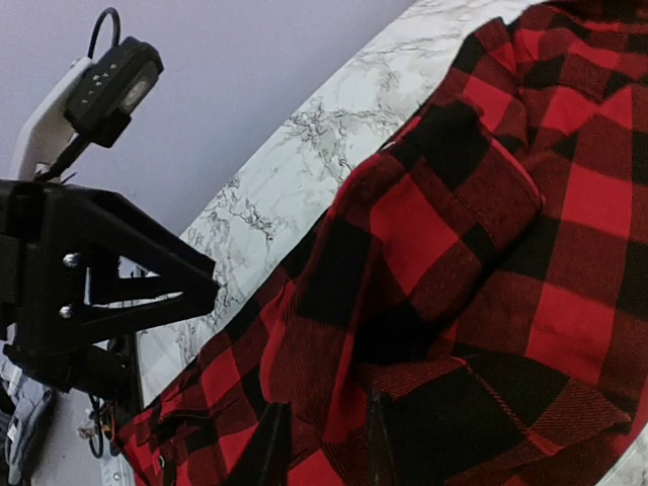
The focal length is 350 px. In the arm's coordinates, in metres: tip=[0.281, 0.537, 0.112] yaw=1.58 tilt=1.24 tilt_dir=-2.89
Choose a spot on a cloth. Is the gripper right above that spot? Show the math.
Cloth: pixel (462, 303)
Where the gripper would land: (418, 438)
Offset right in the image: about 0.037 m
Offset up in the image: about 0.058 m
Image right, in the arm's axes = (cos(yaw), sin(yaw)) = (cos(1.58), sin(1.58)) = (-0.009, 1.000)
Image up, in the arm's axes = (-sin(yaw), cos(yaw)) = (-1.000, -0.009)
Move = offset right * image right + offset up * image up = 0.037 * (-0.009, 1.000) + 0.058 * (-1.000, -0.009) = (-0.058, 0.036) m
Goal = tip + move = (0.281, 0.537) + (-0.058, 0.036) = (0.223, 0.573) m
Distance to move = sqrt((-0.058)^2 + 0.036^2) = 0.068 m
Lined up (within 0.02 m)? 0.068 >= 0.02, so no
